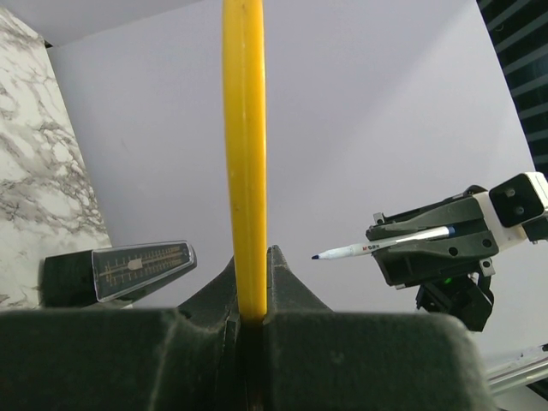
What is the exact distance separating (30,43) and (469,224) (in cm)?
81.3

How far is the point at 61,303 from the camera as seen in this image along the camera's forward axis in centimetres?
45.8

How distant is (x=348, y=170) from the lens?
2.523 ft

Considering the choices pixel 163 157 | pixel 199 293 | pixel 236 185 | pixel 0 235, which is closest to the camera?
pixel 236 185

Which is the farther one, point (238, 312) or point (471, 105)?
point (471, 105)

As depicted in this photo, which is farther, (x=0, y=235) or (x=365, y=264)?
(x=365, y=264)

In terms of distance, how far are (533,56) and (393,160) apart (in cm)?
242.4

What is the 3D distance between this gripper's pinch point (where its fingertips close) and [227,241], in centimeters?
62.9

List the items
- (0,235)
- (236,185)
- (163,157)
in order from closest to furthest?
(236,185) < (0,235) < (163,157)

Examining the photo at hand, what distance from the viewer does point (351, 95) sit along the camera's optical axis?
76.7 cm

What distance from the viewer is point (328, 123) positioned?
76.6cm

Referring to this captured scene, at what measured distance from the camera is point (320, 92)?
765 millimetres

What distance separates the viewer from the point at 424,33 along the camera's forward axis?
77.3 centimetres

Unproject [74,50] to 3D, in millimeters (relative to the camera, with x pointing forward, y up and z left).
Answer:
(752, 360, 457)

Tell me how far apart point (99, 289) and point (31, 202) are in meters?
0.176

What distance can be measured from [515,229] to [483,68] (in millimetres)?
648

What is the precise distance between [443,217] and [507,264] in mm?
644

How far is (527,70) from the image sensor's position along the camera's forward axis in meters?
2.411

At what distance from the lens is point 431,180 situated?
30.55 inches

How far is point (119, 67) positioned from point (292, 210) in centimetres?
51.2

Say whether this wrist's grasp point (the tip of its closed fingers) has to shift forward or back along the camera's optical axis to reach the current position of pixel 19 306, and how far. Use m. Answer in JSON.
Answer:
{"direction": "forward", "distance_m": 0.266}

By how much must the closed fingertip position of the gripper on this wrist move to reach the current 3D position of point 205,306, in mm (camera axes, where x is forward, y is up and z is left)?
(-68, -5, 11)

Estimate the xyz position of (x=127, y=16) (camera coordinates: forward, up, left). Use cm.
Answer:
(74.0, 43.1, 33.3)

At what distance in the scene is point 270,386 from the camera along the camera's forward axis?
0.104ft

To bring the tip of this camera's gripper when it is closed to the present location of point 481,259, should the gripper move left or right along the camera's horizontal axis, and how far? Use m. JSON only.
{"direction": "right", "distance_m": 0.189}

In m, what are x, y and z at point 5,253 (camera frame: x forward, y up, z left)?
(0.421, -0.055, 0.344)

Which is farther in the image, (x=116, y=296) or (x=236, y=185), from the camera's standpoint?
(x=116, y=296)
